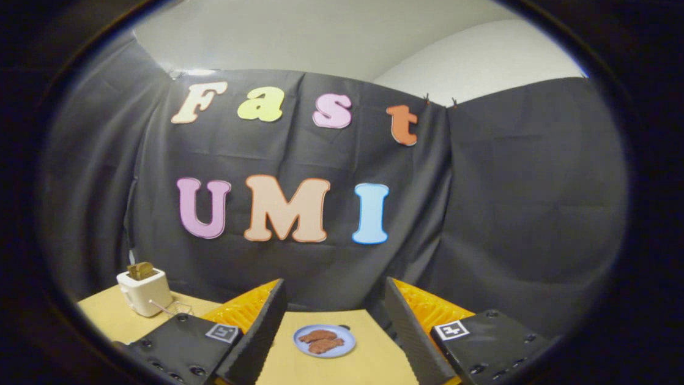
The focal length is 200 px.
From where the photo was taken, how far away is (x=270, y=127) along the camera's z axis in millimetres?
826

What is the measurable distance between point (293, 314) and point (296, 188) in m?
0.60

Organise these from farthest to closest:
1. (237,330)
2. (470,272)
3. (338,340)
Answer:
(470,272), (338,340), (237,330)

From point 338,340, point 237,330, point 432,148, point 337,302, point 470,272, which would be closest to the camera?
point 237,330

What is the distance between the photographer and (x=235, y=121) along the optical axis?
0.81 m

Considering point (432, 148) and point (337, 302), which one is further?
point (432, 148)

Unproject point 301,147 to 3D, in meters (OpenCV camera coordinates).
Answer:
(-0.173, -0.223, 0.842)

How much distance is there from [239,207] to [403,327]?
84.9 centimetres

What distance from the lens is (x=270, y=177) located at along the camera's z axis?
2.656 feet

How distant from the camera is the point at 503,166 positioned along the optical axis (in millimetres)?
619

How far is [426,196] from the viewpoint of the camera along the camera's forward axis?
2.858ft

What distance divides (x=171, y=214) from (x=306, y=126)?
0.84 meters

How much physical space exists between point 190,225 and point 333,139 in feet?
2.71

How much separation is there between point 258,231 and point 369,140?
677mm

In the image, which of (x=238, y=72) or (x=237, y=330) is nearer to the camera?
(x=237, y=330)

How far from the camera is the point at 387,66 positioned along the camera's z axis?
5.056 feet

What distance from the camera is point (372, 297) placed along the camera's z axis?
0.80 metres

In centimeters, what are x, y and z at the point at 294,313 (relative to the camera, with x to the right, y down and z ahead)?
(-18.9, 55.1, 64.7)

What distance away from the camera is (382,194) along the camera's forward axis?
868 millimetres

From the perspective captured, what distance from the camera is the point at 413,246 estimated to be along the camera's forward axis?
2.812 feet

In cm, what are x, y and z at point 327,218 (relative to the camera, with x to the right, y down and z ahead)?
(-6.0, 12.6, 83.5)

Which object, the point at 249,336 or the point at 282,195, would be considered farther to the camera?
the point at 282,195

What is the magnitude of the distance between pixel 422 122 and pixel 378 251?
793 mm
